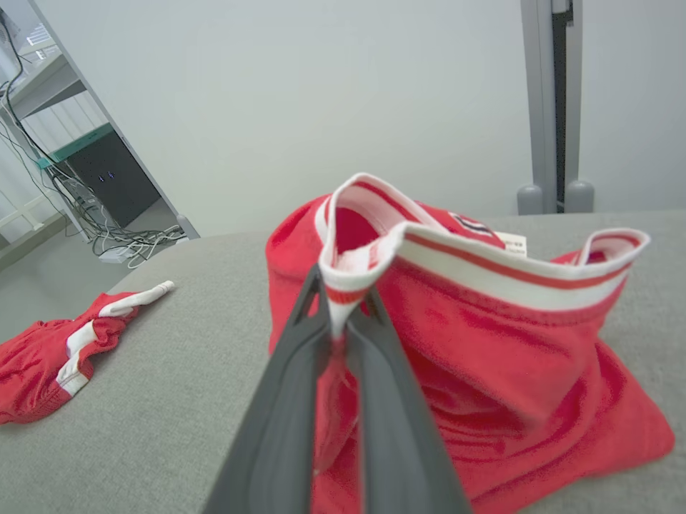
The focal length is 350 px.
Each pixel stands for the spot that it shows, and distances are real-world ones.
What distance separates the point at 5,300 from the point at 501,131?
2.60 meters

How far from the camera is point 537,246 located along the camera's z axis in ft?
0.97

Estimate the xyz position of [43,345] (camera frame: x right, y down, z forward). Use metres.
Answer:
(-0.346, 0.102, 0.392)

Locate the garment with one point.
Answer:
(494, 358)

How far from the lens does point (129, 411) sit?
301 mm

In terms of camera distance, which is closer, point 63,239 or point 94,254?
point 94,254

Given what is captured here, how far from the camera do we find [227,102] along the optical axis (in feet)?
2.36

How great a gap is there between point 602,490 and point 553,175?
51.3 cm

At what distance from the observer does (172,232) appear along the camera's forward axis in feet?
5.49

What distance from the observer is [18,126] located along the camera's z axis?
138.6 centimetres

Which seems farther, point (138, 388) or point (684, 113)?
point (684, 113)

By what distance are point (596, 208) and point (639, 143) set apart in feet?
0.38

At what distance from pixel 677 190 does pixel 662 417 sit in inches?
19.20

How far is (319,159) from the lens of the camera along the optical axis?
0.72m

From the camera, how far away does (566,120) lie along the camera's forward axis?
0.49 metres

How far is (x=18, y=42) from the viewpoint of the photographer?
1096 mm

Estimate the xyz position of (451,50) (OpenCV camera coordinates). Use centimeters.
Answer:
(15.5, -29.6, 49.0)

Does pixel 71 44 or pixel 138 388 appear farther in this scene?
pixel 71 44
